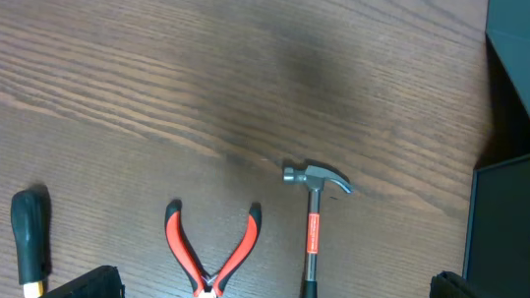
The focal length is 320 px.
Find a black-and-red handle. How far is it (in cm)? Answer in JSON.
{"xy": [240, 255], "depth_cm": 27.7}
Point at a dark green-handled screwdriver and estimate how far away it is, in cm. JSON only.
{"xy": [30, 201], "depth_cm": 26.4}
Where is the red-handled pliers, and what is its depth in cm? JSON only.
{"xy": [207, 284], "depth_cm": 27.6}
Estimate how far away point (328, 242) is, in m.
0.297
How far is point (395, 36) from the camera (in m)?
0.343
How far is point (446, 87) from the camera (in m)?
0.338
